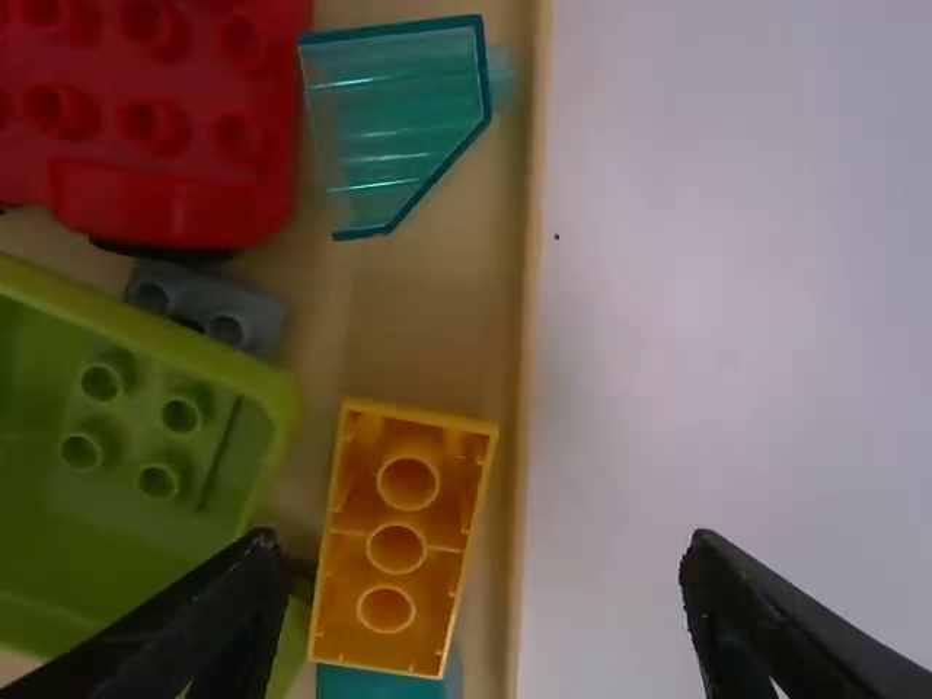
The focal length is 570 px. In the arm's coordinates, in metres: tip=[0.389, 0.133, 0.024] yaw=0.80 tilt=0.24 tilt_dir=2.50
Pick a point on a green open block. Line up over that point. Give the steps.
Green open block: pixel (88, 466)
Spot straight below the gripper: (484, 493)
Gap right in the picture ≈ -0.085 m
Gap up in the picture ≈ 0.005 m
Picture right, in the arm's axes = (cos(yaw), sin(yaw)) = (cos(0.80), sin(0.80)) = (0.697, 0.717)
Picture up, in the arm's axes = (-sin(yaw), cos(yaw)) = (-0.717, 0.697)
Move = gap right × picture right + gap up × picture up = -0.085 × (0.697, 0.717) + 0.005 × (-0.717, 0.697) = (-0.063, -0.057) m
New position = tip + move = (0.389, 0.133) + (-0.063, -0.057) = (0.326, 0.076) m
Distance to move = √((-0.063)² + (-0.057)²) = 0.085 m
Lined up to begin with (within 0.02 m)? 0.085 ≥ 0.02, so no
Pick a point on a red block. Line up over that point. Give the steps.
Red block: pixel (162, 131)
Spot straight below the gripper: (484, 493)
Gap right in the picture ≈ -0.053 m
Gap up in the picture ≈ 0.071 m
Picture right, in the arm's axes = (cos(yaw), sin(yaw)) = (cos(0.80), sin(0.80)) = (0.697, 0.717)
Picture up, in the arm's axes = (-sin(yaw), cos(yaw)) = (-0.717, 0.697)
Move = gap right × picture right + gap up × picture up = -0.053 × (0.697, 0.717) + 0.071 × (-0.717, 0.697) = (-0.088, 0.011) m
New position = tip + move = (0.389, 0.133) + (-0.088, 0.011) = (0.301, 0.144) m
Distance to move = √((-0.088)² + 0.011²) = 0.089 m
Lined up to begin with (within 0.02 m)? 0.089 ≥ 0.02, so no
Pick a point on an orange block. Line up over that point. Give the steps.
Orange block: pixel (396, 540)
Spot straight below the gripper: (484, 493)
Gap right in the picture ≈ -0.020 m
Gap up in the picture ≈ -0.012 m
Picture right, in the arm's axes = (cos(yaw), sin(yaw)) = (cos(0.80), sin(0.80)) = (0.697, 0.717)
Picture up, in the arm's axes = (-sin(yaw), cos(yaw)) = (-0.717, 0.697)
Move = gap right × picture right + gap up × picture up = -0.020 × (0.697, 0.717) + (-0.012) × (-0.717, 0.697) = (-0.005, -0.023) m
New position = tip + move = (0.389, 0.133) + (-0.005, -0.023) = (0.384, 0.110) m
Distance to move = √((-0.005)² + (-0.023)²) = 0.024 m
Lined up to begin with (within 0.02 m)? 0.024 ≥ 0.02, so no
